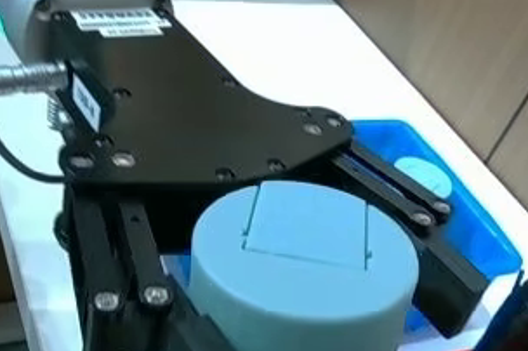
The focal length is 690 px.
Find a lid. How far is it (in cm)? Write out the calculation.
Position in the image: (304, 275)
Opposite edges: (191, 262), (403, 315)
Size in pixels = √((403 − 191)² + (315 − 262)²) = 219 px
Actual size ≈ 4.1 cm
Depth = focal length × actual size / size in pixels = 690 × 4.1 / 219 = 12.9 cm
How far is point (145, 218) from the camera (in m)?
0.157
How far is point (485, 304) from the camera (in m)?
0.563
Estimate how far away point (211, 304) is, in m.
0.128
